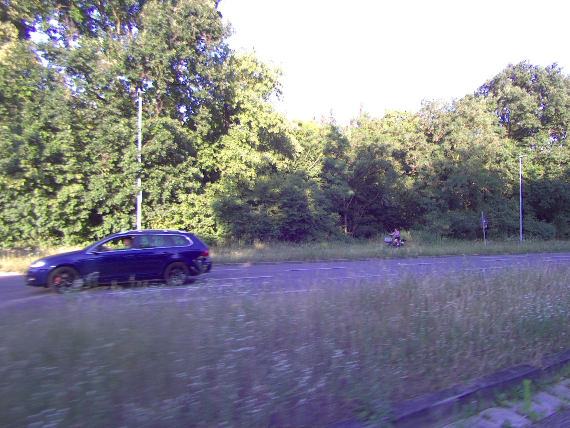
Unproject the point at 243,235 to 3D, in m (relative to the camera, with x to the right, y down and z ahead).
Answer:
(-2.68, 1.37, 23.36)

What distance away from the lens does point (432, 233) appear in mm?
29478

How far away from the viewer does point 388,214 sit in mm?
37810

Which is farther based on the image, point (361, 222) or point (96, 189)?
point (361, 222)

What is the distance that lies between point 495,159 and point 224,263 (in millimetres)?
39149

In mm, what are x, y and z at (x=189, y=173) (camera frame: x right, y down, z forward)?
(-6142, -2493, 23233)

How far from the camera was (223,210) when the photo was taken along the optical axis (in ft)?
74.2

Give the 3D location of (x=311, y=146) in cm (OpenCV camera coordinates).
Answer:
(252, -602, 3246)

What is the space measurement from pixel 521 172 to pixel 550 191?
11.8 feet

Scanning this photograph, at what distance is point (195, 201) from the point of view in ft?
71.1

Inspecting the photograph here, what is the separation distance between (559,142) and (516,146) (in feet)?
23.7

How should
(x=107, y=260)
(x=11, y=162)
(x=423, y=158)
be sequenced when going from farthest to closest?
1. (x=423, y=158)
2. (x=11, y=162)
3. (x=107, y=260)

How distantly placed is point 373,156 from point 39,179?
26733 mm

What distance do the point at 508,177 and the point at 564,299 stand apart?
39316 millimetres

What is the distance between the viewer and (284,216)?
24.2 m

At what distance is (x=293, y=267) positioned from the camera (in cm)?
1352

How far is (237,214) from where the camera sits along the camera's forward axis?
2283cm

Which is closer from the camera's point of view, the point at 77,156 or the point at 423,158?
the point at 77,156

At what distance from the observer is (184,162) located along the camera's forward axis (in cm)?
2228

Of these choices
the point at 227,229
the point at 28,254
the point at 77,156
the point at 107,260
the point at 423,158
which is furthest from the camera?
the point at 423,158

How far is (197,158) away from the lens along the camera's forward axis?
24.6 meters

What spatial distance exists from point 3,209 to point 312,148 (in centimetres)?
2295

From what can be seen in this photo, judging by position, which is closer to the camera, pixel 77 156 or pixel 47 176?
pixel 47 176
